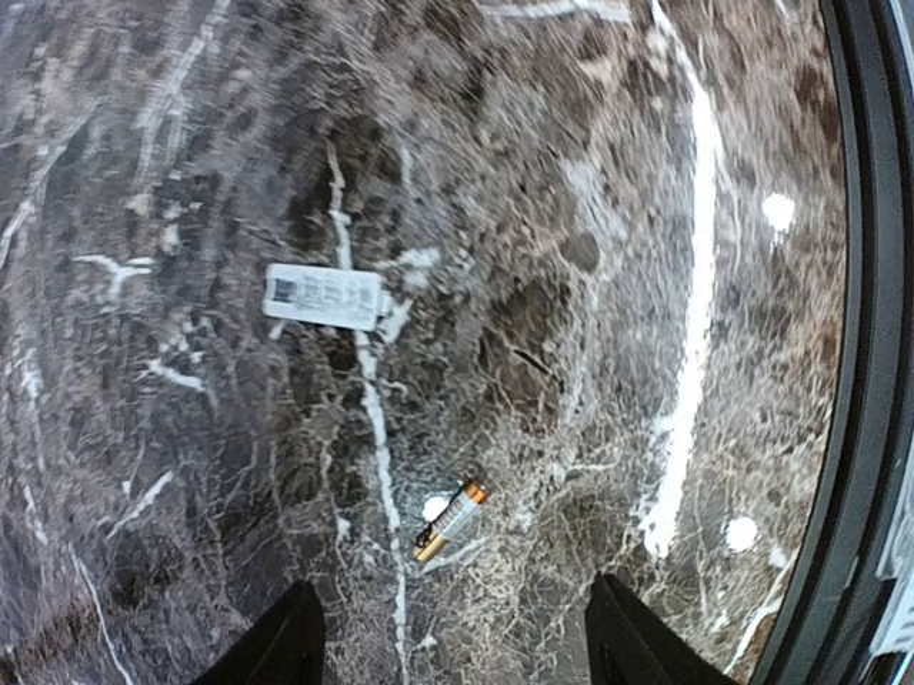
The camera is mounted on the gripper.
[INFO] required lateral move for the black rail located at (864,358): right
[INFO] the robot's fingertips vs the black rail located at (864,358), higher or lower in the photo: lower
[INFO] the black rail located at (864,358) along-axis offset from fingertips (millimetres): 90
